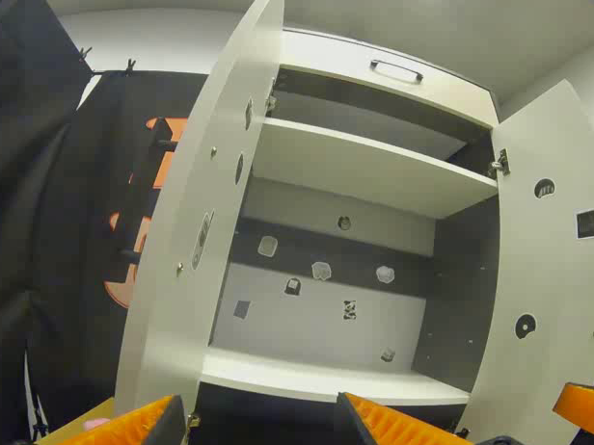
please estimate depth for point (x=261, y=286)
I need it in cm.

approx. 66 cm

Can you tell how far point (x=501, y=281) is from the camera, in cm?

approx. 45 cm

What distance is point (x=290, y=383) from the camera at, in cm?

approx. 41 cm

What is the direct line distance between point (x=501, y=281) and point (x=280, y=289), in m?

approx. 0.46 m

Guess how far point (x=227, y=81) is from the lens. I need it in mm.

approx. 197 mm

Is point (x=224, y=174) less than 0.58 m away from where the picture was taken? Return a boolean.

true

